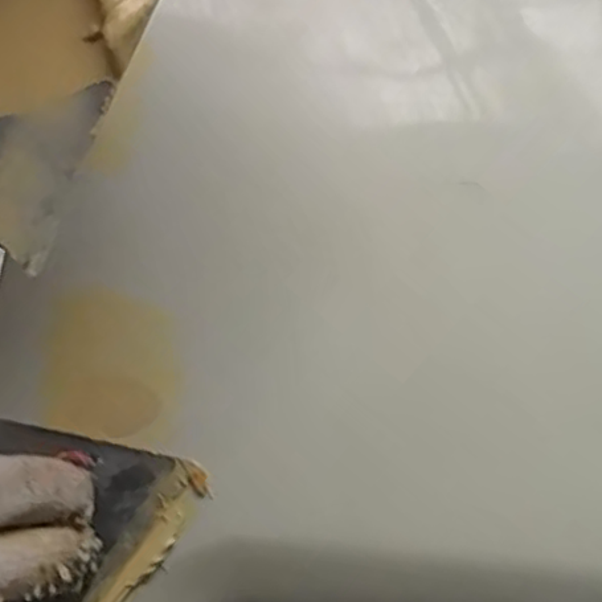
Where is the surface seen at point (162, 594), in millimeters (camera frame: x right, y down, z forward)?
(-49, 102, 264)

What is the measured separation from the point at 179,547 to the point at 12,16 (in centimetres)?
17.8

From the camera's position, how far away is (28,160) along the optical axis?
198 millimetres

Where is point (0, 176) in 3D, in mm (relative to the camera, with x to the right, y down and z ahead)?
(-79, -33, 200)

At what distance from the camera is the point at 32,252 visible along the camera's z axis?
19.1 centimetres

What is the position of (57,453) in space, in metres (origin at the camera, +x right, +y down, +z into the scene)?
(-0.079, 0.049, 0.245)

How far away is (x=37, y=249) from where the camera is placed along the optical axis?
191 mm

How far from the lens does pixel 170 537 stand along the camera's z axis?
0.263 metres

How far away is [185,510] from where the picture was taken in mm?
265

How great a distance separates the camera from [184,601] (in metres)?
0.266

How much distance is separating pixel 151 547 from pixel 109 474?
0.098 feet

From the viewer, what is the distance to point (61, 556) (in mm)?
236

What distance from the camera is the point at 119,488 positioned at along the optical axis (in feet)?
0.848

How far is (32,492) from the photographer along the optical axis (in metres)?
0.231
